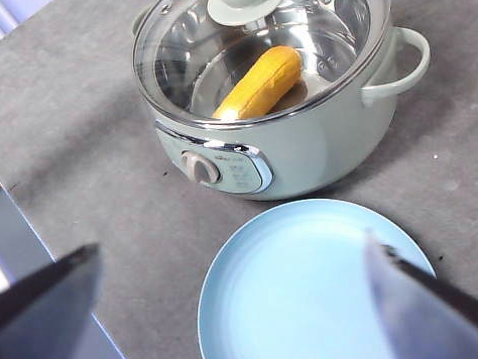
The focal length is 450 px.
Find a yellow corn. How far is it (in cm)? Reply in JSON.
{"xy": [273, 75], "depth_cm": 44.6}
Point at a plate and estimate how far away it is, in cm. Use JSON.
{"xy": [286, 315], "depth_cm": 39.4}
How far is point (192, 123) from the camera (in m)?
0.38
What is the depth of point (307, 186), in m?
0.42
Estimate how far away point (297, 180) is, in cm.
41.1
